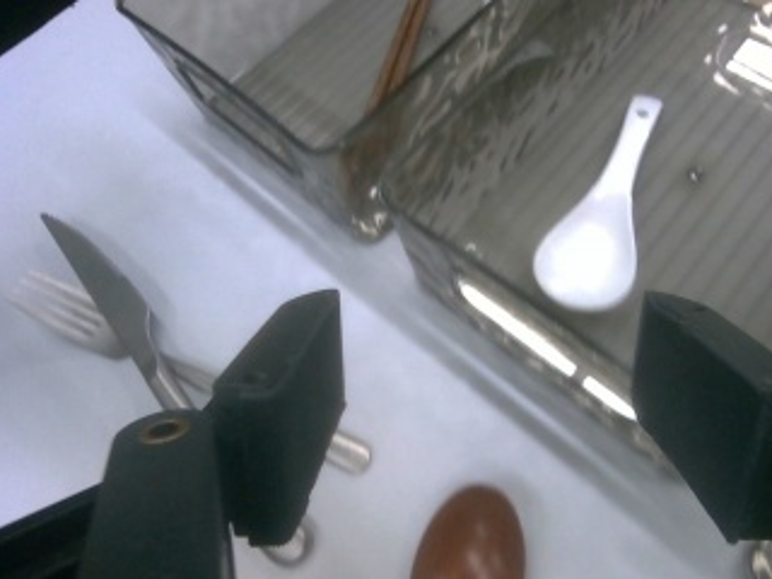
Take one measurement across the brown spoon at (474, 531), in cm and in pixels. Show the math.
Physical span ≈ 3.6 cm
Endpoints: (425, 531), (519, 531)
Apparent span = 519 − 425 = 94 px
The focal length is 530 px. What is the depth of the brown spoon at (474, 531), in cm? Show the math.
Distance from the camera = focal length × physical span ÷ apparent span = 530 × 3.6 ÷ 94 = 20.3 cm
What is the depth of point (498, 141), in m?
0.244
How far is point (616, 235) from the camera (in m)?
0.233
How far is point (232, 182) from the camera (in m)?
0.293
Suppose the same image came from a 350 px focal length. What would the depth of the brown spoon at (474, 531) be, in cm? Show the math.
Distance from the camera = focal length × physical span ÷ apparent span = 350 × 3.6 ÷ 94 = 13.4 cm
